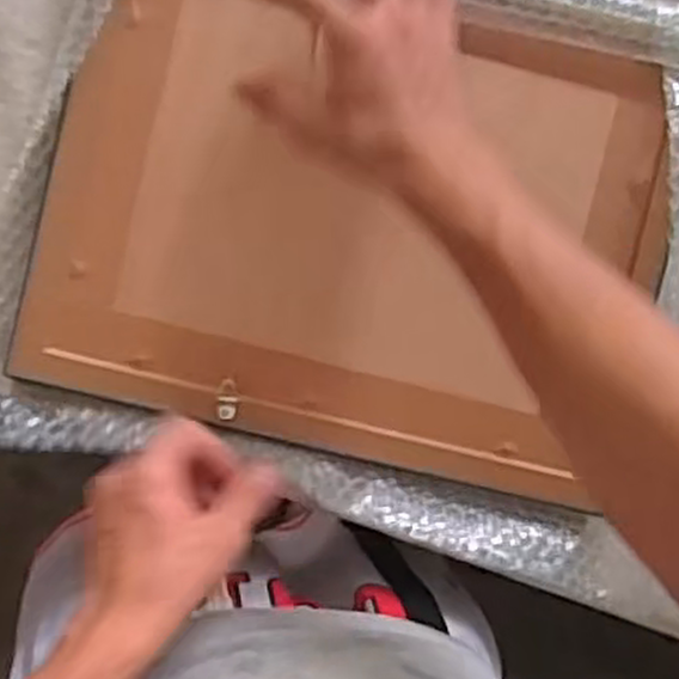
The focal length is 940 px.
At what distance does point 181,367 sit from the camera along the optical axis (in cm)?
54.7

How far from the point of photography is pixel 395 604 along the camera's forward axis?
0.572 m

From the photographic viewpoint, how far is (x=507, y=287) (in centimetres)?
41.7

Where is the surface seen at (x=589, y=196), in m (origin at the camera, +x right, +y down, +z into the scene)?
(0.147, -0.084, 0.558)

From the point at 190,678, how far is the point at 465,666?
0.491ft

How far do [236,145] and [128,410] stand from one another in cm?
16.7

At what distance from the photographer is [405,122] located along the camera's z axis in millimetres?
460

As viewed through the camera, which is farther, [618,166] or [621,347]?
[618,166]

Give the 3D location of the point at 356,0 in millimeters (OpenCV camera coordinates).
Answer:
(9, -165, 470)

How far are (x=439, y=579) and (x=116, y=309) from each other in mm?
300

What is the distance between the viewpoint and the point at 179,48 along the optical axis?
1.792 ft

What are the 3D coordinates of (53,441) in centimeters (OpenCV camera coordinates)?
(-16.0, 5.7, 52.9)

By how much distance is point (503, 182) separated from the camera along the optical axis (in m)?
0.450

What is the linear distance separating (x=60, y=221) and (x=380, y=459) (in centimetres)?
22.9

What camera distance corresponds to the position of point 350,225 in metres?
0.569

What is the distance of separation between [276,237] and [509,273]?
0.194m

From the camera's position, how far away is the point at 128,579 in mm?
431

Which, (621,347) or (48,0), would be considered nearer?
(621,347)

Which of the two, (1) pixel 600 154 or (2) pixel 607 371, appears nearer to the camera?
(2) pixel 607 371

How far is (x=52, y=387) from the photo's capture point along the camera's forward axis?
0.550 m

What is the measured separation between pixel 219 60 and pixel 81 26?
0.253ft
